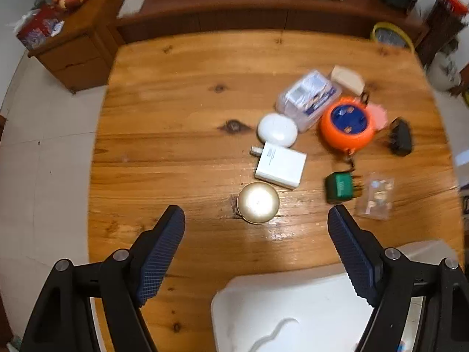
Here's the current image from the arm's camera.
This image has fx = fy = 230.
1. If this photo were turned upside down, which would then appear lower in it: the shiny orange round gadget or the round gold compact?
the shiny orange round gadget
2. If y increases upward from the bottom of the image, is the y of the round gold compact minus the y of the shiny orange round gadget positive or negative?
negative
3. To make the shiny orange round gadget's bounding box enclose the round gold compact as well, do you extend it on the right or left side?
left
